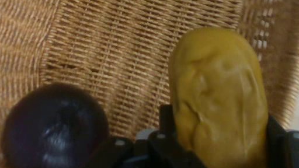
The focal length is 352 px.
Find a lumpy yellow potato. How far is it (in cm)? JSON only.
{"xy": [218, 101], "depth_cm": 14.9}
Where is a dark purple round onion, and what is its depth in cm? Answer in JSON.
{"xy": [55, 136], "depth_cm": 25.4}
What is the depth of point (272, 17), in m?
0.297
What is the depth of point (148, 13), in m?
0.330
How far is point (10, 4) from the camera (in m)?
0.319
